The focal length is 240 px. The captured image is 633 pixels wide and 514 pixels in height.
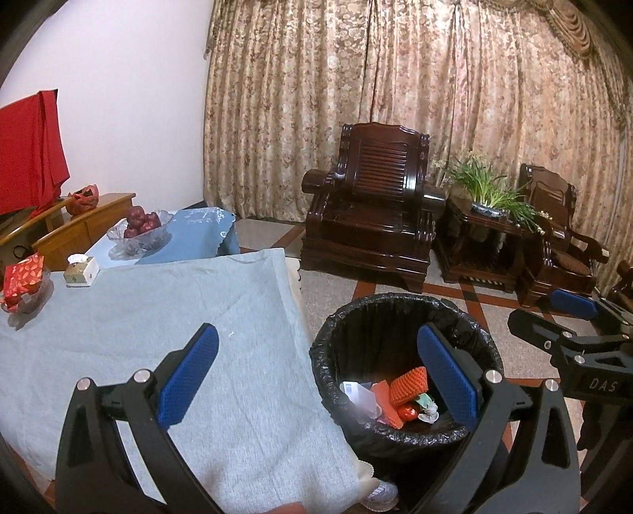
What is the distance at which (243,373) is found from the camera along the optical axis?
343 millimetres

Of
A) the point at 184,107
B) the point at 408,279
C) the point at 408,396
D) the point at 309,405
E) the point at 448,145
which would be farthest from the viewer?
the point at 184,107

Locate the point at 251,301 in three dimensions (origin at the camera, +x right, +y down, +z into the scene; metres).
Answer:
(-0.144, 0.088, 0.503)

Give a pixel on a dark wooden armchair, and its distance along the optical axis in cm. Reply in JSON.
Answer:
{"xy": [372, 210], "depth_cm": 171.3}

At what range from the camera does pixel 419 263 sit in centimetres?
133.6

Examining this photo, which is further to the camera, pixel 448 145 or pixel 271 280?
pixel 448 145

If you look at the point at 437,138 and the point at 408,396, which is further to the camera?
the point at 437,138

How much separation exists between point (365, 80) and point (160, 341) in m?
2.163

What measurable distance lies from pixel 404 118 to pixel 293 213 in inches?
54.51

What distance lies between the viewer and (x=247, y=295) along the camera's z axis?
51.6cm

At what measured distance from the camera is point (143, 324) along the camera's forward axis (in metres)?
0.404

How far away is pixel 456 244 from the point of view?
1.435 metres

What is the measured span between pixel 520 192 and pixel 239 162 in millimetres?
2653

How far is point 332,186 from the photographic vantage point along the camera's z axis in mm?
1492

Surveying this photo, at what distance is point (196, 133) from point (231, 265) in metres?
2.337

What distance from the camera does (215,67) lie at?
1873 millimetres

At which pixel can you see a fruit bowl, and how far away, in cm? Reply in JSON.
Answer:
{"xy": [139, 233], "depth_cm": 65.7}

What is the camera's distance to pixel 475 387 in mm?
61

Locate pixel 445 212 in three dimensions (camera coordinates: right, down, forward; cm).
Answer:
(106.3, -39.2, 182.2)

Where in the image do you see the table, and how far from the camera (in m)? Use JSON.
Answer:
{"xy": [139, 316], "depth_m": 0.419}
